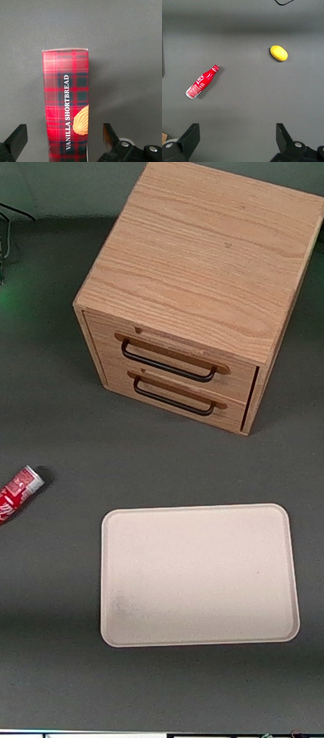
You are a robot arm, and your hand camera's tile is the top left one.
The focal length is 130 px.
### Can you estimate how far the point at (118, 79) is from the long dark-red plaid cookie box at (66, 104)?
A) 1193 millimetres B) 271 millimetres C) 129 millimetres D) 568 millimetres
C

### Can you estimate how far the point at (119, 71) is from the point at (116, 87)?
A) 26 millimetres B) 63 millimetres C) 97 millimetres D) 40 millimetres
A

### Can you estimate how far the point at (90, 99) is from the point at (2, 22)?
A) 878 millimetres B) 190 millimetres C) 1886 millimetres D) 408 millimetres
B

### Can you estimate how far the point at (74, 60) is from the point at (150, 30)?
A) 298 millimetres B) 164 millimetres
B

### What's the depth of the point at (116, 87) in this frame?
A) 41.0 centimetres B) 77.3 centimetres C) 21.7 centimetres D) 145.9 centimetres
C

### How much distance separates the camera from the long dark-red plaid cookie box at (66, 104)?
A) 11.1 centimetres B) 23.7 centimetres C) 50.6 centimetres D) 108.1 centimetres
A

